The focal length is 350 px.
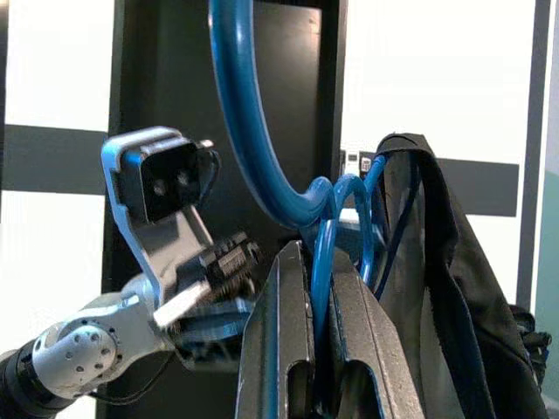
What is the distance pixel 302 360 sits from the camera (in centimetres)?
6.1

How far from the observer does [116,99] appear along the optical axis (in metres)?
1.095

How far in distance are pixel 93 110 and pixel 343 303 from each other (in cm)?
123.1

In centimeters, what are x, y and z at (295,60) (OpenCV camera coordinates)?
(6.3, -49.1, 123.9)

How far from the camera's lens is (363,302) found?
7.5cm

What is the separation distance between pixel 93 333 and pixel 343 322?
24.0cm

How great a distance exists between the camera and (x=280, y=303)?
7.2 cm

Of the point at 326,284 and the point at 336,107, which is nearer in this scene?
the point at 326,284

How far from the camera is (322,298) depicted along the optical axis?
0.241ft

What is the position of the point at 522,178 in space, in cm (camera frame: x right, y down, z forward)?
(88.2, -7.8, 125.6)

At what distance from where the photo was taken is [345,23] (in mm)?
1202

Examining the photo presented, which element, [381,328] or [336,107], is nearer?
[381,328]

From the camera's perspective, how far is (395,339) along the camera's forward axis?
6.8cm

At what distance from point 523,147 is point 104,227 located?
1466 mm

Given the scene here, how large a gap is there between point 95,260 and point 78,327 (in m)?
0.975

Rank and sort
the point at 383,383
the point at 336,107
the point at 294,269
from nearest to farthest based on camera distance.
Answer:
1. the point at 383,383
2. the point at 294,269
3. the point at 336,107

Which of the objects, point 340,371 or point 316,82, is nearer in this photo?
point 340,371

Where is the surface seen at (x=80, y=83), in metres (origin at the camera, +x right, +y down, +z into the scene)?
(-0.613, -0.364, 1.097)

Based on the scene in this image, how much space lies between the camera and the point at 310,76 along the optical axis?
1.250 meters

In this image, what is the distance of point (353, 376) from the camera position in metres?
0.063

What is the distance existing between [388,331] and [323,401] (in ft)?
0.060

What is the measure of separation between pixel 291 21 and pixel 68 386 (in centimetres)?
124.6

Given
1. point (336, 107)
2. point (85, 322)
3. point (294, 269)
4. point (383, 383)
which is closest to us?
point (383, 383)
